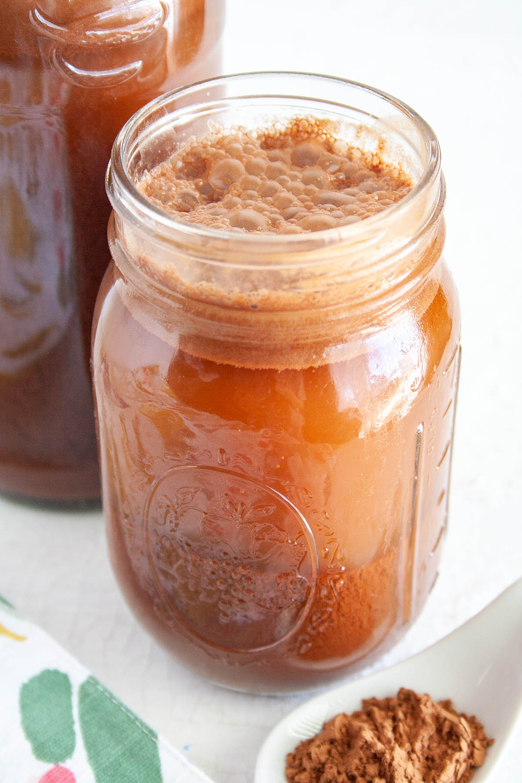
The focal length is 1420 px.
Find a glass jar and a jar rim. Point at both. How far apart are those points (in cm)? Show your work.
Glass jar: pixel (276, 403), depth ≈ 29.7 cm
Jar rim: pixel (265, 239), depth ≈ 28.3 cm
Difference in the image plane ≈ 3.3 cm
Depth difference = 29.7 - 28.3 = 1.4 cm
Total distance = √(difference in the image plane² + depth difference²) = √(3.3² + 1.4²) = 3.6 cm
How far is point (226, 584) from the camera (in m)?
0.32
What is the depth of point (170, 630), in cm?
34.3
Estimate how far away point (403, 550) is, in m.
0.33
